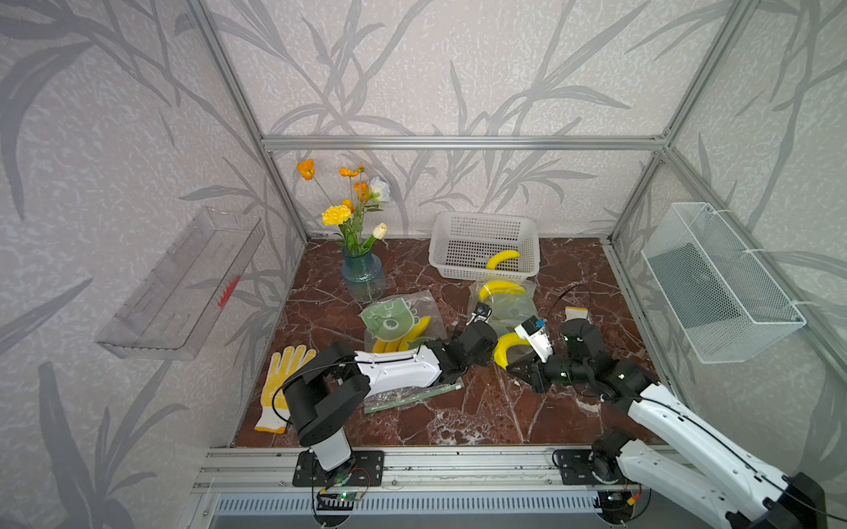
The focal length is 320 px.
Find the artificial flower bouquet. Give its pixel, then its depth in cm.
(355, 243), 95.5 cm
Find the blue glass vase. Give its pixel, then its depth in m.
(363, 275), 0.966 m
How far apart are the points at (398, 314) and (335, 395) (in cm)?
52.0
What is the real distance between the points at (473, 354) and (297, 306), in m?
0.65
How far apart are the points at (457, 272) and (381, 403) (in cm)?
44.1
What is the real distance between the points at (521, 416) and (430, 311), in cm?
38.9
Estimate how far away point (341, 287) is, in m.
1.09
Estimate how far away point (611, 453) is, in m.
0.64
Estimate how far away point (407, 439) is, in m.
0.79
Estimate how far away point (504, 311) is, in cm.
100.8
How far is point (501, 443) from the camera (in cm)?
79.1
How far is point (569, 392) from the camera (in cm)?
86.9
